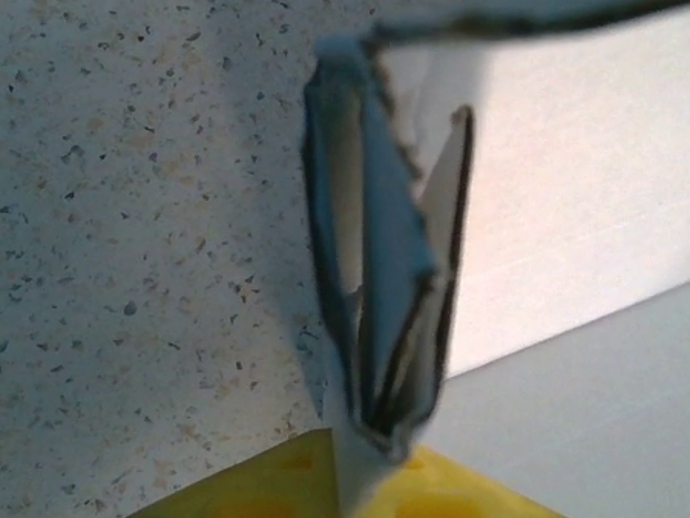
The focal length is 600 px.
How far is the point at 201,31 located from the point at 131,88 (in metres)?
0.025

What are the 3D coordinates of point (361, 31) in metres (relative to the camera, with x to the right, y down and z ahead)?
(0.005, -0.066, 0.172)

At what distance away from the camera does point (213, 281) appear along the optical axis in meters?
0.157

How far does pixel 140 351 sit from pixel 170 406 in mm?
16

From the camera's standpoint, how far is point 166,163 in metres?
0.159

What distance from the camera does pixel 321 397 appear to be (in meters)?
0.159

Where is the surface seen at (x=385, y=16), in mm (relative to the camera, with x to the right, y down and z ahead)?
(12, -71, 173)

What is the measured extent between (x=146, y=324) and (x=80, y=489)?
0.141 feet

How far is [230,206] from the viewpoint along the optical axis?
161mm

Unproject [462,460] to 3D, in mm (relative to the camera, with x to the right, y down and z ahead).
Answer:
(31, 54, 160)

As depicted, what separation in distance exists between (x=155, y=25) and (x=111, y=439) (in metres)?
0.111

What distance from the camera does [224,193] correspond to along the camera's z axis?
16.1cm

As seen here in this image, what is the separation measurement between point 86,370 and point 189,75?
8.3 cm

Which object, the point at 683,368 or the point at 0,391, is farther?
the point at 683,368

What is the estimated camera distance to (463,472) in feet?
0.254

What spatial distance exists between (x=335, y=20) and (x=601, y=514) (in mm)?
156

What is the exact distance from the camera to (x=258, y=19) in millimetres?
168

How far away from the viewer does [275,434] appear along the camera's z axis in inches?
6.13

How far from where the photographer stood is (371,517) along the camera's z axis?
0.217 ft
